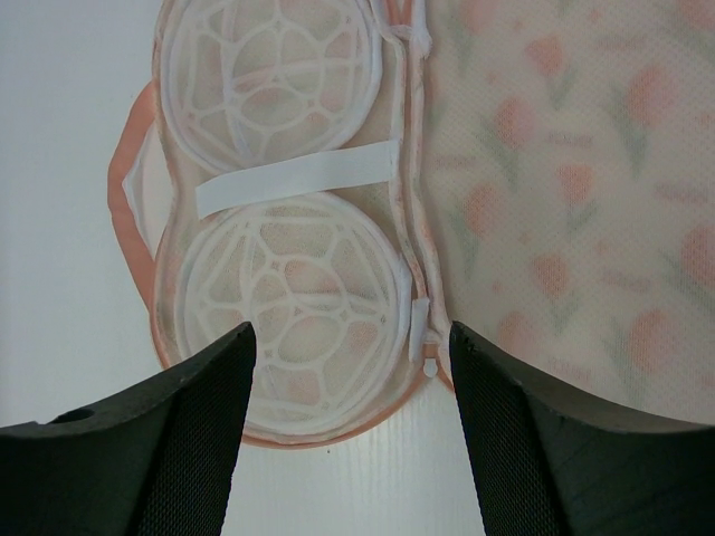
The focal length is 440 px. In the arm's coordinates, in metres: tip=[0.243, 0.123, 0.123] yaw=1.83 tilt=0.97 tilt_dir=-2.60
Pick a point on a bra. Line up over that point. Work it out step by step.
Bra: at (383, 172)
Where the gripper would land: (420, 315)
Error right in the picture ≈ -0.021 m
Error up in the picture ≈ 0.082 m
Picture right, in the arm's axes = (cos(yaw), sin(yaw)) = (cos(1.83), sin(1.83)) = (-0.256, 0.967)
Picture up, in the arm's axes = (-sin(yaw), cos(yaw)) = (-0.967, -0.256)
Move = error right · picture right + error up · picture up = -0.021 · (-0.256, 0.967) + 0.082 · (-0.967, -0.256) = (-0.074, -0.041) m
New position = tip + move = (0.243, 0.123) + (-0.074, -0.041) = (0.169, 0.082) m
Distance to move = √((-0.074)² + (-0.041)²) = 0.085 m
Lined up before the move (within 0.02 m)? 0.085 ≥ 0.02, so no
